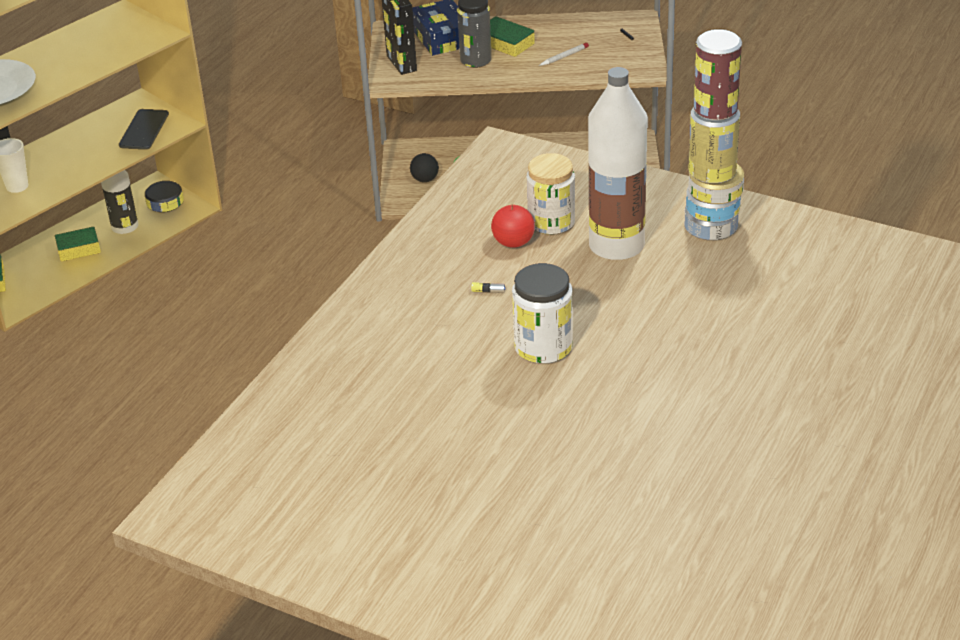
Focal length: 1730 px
what depth is the battery at (488, 287) at
In m, please. -> Around 2.63 m
Depth estimate for the spot at (736, 574), please. In m, please. -> Around 2.17 m
depth check: the spot at (138, 1) vs the can at (717, 75), which is farther -> The spot at (138, 1)
In terms of distance to the camera, which is greater: the spot at (545, 346) or the spot at (312, 10)? -> The spot at (312, 10)
How far is the can at (717, 75) away from the bottle at (617, 170), in m? -> Around 0.20 m
What's the straight distance from the spot at (312, 10) over to the battery at (488, 287), in m? -> Around 2.19 m
